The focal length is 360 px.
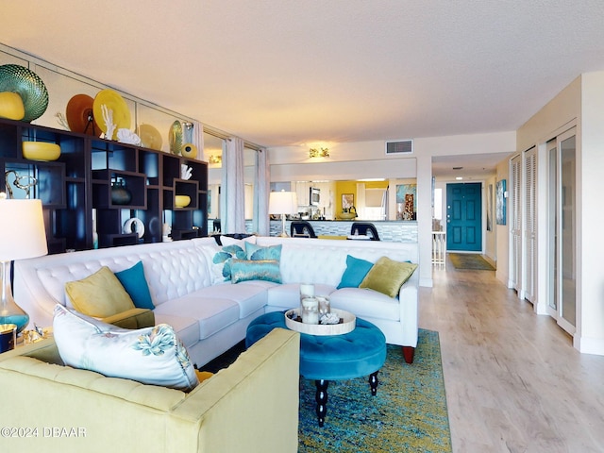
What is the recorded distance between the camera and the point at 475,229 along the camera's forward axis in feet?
34.4

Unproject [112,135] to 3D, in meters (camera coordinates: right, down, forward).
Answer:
(-1.83, -0.88, 3.44)

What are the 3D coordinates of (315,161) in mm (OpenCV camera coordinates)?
(265, -1253, 6902)

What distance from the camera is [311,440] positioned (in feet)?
6.15

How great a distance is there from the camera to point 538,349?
3.20 metres

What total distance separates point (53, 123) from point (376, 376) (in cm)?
339

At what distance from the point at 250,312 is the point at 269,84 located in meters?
2.23

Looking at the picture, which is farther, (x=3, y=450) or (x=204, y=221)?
(x=204, y=221)

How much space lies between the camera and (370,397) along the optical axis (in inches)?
90.8

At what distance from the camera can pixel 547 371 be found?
275 cm

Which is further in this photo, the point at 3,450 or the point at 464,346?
the point at 464,346

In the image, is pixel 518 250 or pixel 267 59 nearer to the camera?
pixel 267 59

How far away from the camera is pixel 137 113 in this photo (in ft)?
13.3

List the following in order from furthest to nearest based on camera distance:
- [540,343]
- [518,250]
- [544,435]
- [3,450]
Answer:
1. [518,250]
2. [540,343]
3. [544,435]
4. [3,450]

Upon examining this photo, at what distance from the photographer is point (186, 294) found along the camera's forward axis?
3.22m

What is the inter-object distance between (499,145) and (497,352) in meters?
3.84

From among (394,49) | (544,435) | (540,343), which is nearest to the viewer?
(544,435)

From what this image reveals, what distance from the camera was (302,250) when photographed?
3.96m

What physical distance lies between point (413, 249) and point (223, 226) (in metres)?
3.19

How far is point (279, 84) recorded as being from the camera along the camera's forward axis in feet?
11.7

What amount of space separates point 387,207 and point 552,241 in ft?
9.54

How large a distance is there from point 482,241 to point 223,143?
8.17m

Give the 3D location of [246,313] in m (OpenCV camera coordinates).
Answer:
(-0.48, 0.75, 3.07)
